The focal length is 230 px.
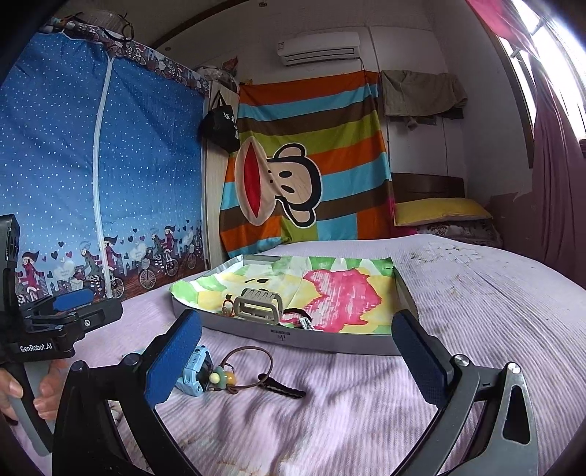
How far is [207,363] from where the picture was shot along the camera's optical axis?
7.68 inches

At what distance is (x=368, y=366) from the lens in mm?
210

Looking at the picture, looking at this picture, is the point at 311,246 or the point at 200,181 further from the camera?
the point at 200,181

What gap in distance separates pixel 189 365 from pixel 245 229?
54.04 inches

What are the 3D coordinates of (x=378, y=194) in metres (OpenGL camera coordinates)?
(0.582, 0.360, -1.460)

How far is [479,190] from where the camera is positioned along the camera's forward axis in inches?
47.66

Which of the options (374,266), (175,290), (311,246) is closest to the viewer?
(175,290)

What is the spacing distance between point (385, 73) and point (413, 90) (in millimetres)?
291

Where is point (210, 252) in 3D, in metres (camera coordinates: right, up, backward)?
(-0.581, -0.041, -1.494)

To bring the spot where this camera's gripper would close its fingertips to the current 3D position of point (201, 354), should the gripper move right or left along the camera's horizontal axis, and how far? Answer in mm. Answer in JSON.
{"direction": "left", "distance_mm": 93}

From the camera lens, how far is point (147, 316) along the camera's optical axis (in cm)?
27.1

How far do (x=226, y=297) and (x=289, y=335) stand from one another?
0.564ft

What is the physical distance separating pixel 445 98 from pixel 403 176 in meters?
0.840

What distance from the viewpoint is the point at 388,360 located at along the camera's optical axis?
0.691 ft

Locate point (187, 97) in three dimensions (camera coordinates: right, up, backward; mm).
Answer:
(-656, 918, -1047)

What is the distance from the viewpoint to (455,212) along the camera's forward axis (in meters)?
1.049

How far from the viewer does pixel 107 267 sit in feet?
2.173

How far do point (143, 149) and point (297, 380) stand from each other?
1113mm

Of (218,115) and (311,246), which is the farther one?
(218,115)

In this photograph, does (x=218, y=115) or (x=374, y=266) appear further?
(x=218, y=115)

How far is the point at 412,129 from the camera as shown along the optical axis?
1.500 metres

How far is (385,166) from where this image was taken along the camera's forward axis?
1417mm

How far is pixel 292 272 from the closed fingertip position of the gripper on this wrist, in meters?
0.340

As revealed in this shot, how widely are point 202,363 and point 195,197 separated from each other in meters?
1.219

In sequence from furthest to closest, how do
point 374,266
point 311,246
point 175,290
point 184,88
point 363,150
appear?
point 363,150
point 184,88
point 311,246
point 374,266
point 175,290

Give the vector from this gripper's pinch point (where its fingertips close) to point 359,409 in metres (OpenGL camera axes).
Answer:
(0.055, -0.105, -0.023)

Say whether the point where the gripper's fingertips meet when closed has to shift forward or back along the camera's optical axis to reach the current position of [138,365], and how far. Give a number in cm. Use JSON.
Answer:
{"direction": "back", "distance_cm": 7.2}
